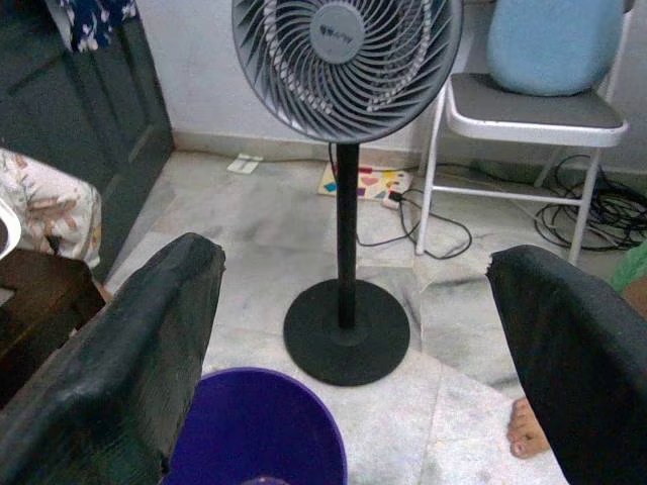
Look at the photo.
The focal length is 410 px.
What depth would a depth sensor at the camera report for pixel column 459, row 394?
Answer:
840 millimeters.
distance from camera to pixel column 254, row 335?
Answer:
955 millimeters.
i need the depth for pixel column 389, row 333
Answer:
923 millimeters.
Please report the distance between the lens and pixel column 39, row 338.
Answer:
497 millimeters.
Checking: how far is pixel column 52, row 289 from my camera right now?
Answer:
515 millimeters.
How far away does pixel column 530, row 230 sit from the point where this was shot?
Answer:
1174 millimeters.
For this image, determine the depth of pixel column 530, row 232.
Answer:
1167 millimeters.
